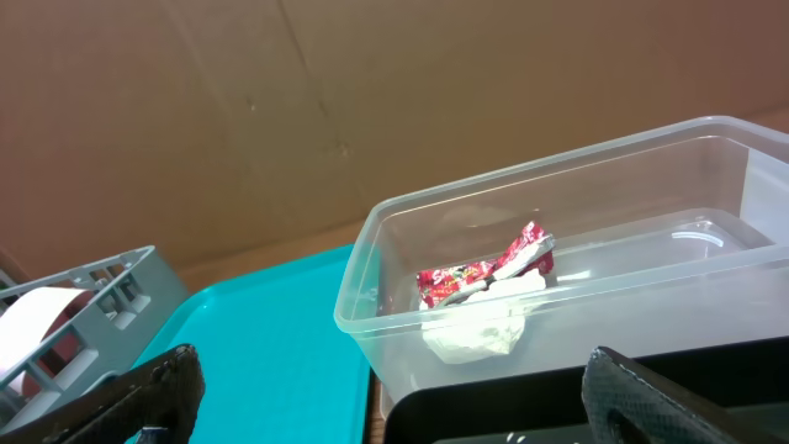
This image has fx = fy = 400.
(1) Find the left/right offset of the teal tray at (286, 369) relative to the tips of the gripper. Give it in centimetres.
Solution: left 10.3 centimeters
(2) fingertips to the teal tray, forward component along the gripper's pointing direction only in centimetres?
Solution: 22.2 centimeters
